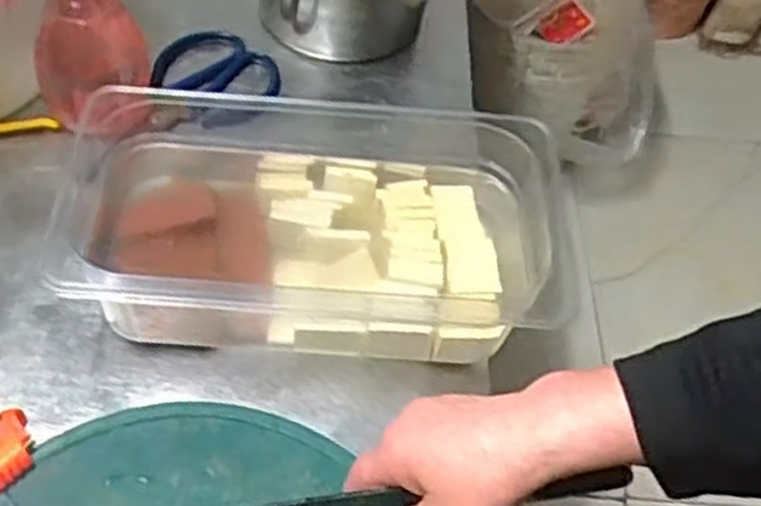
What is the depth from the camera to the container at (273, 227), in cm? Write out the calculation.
Edges: (53, 207), (567, 241)
Physical size across the line of sight ≈ 35.7 cm
Apparent size = sqrt((567 - 53)^2 + (241 - 207)^2) = 515 px
Focal length ≈ 920 px
Depth = focal length * physical size / apparent size = 920 * 35.7 / 515 = 63.8 cm
